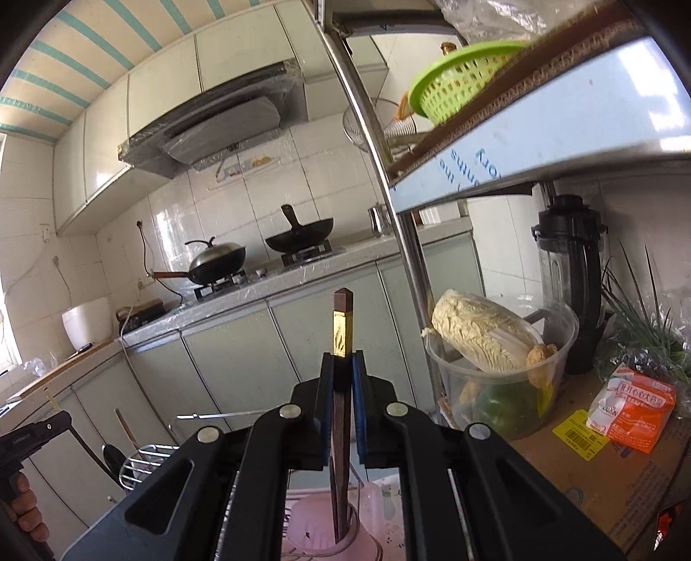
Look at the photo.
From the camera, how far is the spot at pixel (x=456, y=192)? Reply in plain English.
The distance between the lens and the spot at pixel (x=456, y=192) is 7.9 inches.
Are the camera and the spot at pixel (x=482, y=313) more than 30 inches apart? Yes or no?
no
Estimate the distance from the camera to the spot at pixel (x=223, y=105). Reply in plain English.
Looking through the camera, the spot at pixel (x=223, y=105) is about 33.3 inches away.
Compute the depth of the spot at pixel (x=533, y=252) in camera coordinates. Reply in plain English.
From the lens, the spot at pixel (x=533, y=252) is about 22.9 inches away.
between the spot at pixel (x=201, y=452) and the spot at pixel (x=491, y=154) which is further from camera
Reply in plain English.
When the spot at pixel (x=201, y=452) and the spot at pixel (x=491, y=154) are compared by camera distance, the farther is the spot at pixel (x=491, y=154).
